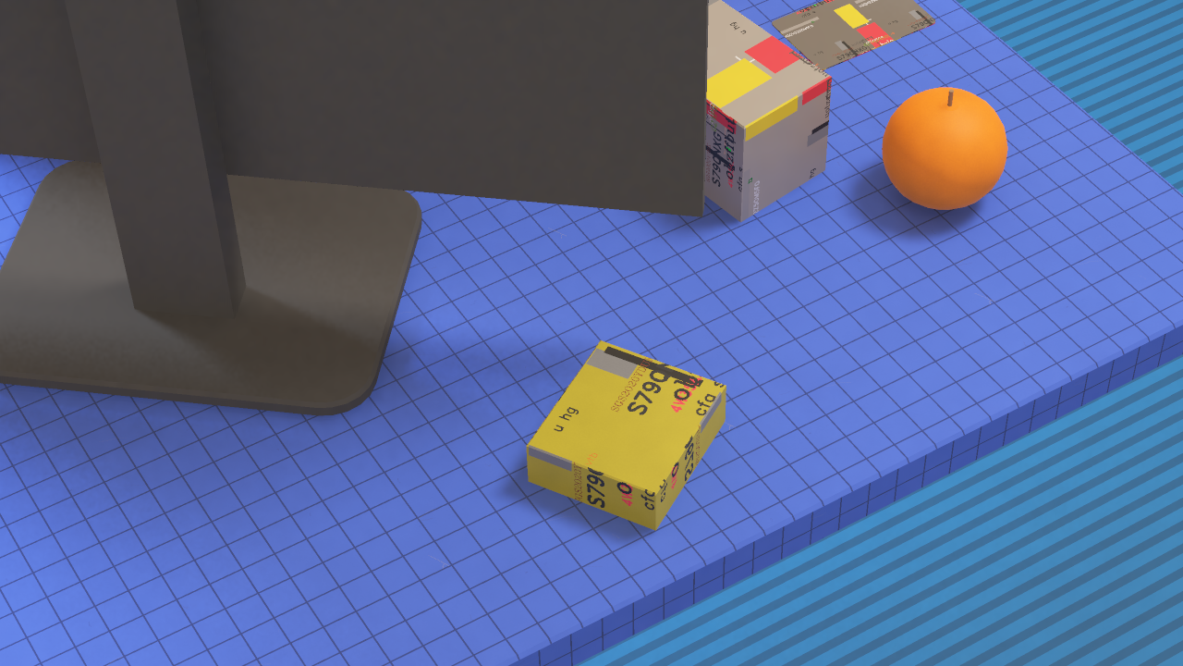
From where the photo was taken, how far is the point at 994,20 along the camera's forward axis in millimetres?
2651

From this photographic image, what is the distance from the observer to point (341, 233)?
4.265 ft

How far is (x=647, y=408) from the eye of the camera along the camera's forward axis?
1181 mm

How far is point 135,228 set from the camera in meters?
1.217

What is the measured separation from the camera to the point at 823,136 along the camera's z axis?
4.331ft

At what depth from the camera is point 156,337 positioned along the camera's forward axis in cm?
124.8

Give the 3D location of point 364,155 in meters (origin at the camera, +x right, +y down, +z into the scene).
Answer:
(-0.114, -0.089, 1.192)

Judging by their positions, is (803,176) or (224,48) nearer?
(224,48)

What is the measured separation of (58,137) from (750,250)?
1.229 feet

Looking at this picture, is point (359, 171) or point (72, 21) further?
point (359, 171)

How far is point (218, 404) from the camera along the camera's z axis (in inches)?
48.17

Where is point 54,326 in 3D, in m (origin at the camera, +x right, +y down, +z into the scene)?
(-0.285, -0.003, 1.255)

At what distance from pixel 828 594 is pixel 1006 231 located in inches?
33.25

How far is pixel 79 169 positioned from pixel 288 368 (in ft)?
0.673

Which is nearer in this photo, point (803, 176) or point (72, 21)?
point (72, 21)

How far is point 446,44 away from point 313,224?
20.8 centimetres

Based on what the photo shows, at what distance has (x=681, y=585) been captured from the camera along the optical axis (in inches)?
45.27

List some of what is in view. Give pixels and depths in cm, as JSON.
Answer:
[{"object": "card", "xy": [849, 28], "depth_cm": 142.9}]
